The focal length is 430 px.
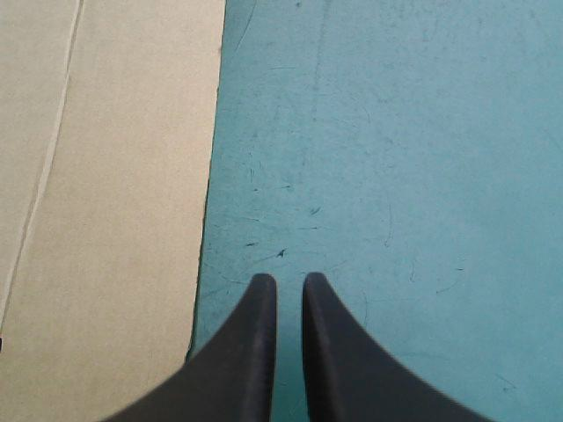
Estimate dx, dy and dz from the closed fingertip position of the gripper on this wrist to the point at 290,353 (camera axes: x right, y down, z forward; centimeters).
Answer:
(0.4, 5.5, 10.9)

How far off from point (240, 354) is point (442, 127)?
0.782 feet

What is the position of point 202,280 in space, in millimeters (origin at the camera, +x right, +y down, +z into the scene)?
(-44, 51, 245)

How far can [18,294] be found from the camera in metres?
0.233

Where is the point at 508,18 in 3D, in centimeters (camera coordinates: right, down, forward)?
(16.0, -12.1, 30.7)

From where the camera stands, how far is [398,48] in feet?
0.982

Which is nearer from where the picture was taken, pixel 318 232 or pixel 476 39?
pixel 318 232

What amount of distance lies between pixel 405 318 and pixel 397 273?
24mm

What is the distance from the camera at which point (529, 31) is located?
0.303 meters

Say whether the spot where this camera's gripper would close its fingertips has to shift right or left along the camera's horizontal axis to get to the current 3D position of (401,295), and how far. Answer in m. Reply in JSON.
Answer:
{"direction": "right", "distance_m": 0.066}

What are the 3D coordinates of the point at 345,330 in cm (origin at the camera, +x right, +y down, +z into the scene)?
(1.3, 2.8, 8.8)

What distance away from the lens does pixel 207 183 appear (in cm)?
25.9

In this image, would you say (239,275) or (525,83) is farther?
(525,83)

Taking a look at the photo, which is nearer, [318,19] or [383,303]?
[383,303]

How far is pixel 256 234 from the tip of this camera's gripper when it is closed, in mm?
134

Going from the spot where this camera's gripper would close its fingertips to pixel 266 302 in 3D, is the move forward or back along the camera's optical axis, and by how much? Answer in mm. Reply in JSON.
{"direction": "back", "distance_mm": 22}

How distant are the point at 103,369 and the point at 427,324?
0.171 metres

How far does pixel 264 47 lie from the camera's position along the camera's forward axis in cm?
30.1

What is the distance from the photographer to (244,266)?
0.814 ft

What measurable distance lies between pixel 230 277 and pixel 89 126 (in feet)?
0.412

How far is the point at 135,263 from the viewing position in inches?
9.51

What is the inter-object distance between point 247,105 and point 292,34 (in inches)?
2.52

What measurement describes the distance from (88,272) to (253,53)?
17.5cm

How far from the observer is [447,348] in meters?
0.232

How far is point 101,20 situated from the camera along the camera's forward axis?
294 mm
